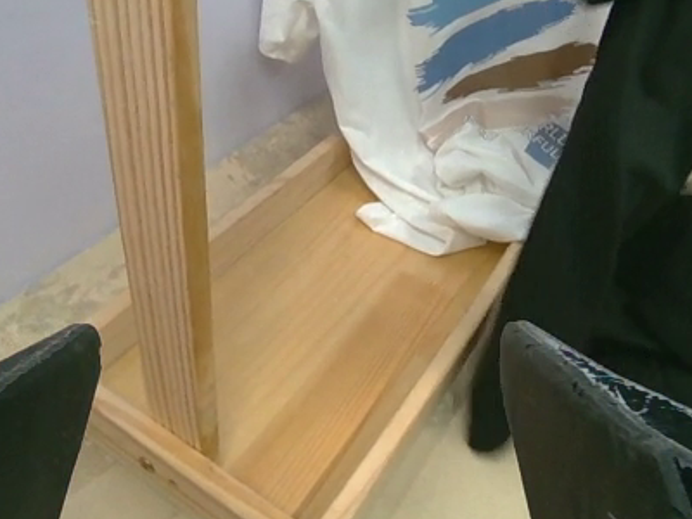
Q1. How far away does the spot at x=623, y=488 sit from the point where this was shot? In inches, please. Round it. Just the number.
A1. 4

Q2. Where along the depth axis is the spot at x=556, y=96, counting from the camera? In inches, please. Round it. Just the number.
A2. 27

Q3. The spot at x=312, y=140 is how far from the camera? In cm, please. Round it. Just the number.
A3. 79

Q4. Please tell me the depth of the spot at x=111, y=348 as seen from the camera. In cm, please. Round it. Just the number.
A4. 51

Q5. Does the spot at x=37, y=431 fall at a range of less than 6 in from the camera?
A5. yes

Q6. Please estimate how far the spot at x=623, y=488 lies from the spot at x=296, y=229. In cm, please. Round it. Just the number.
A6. 58

